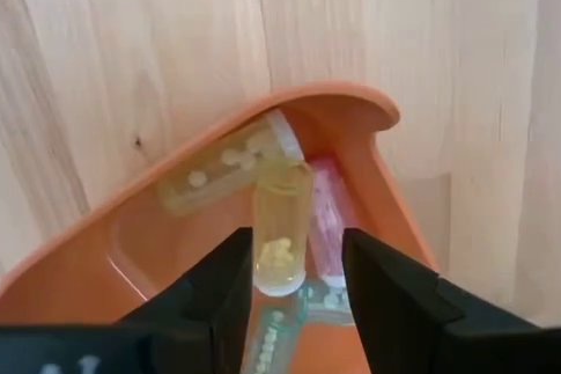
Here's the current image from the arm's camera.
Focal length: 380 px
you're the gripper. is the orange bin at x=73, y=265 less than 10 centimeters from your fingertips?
No.
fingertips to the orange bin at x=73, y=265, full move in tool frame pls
Left by 10.3 centimeters, down by 4.4 centimeters, forward by 5.7 centimeters.
